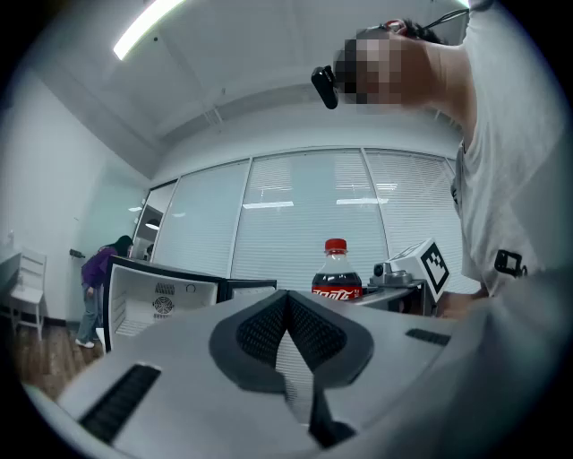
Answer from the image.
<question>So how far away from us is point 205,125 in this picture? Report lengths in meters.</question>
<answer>1.741 meters</answer>
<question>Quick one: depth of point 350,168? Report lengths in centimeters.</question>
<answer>102.7 centimeters</answer>
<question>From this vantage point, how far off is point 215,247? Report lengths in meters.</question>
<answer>1.011 meters</answer>
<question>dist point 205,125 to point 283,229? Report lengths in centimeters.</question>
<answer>234.8 centimeters</answer>
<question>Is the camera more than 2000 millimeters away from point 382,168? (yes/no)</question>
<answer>No</answer>
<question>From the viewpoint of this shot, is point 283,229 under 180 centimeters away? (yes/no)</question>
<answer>Yes</answer>
